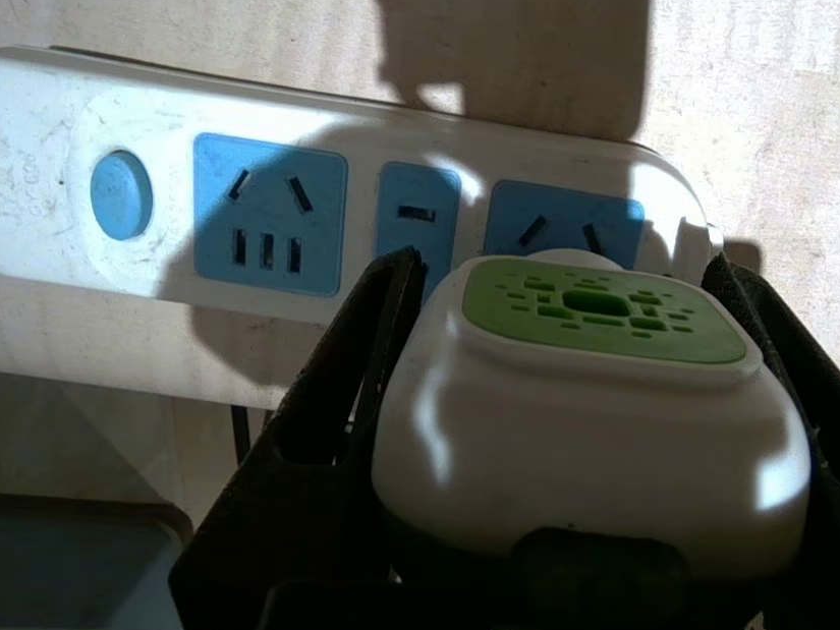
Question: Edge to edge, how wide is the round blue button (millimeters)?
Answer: approx. 13 millimetres

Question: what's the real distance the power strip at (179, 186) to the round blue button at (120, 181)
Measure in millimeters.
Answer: approx. 12 millimetres

